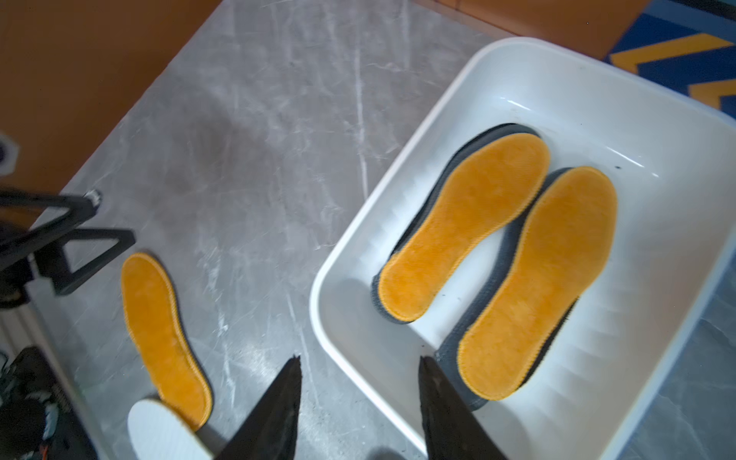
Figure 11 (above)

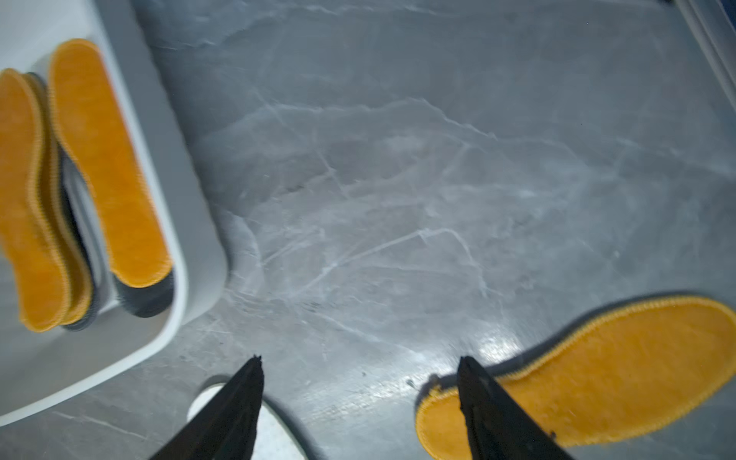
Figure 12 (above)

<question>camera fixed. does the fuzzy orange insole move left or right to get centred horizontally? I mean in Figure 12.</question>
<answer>Right</answer>
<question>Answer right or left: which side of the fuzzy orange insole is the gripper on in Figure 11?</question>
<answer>Left</answer>
